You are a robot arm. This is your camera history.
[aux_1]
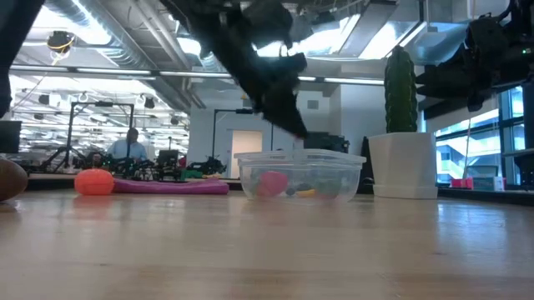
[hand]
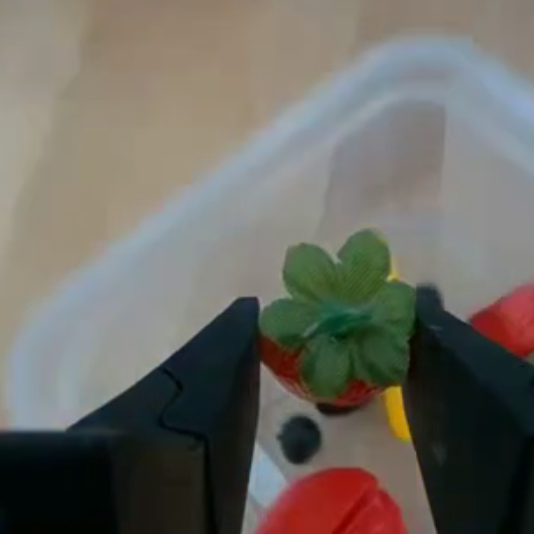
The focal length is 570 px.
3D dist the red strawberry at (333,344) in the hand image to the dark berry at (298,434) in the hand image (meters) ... 0.101
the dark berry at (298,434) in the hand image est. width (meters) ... 0.014
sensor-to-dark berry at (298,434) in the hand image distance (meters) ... 0.181
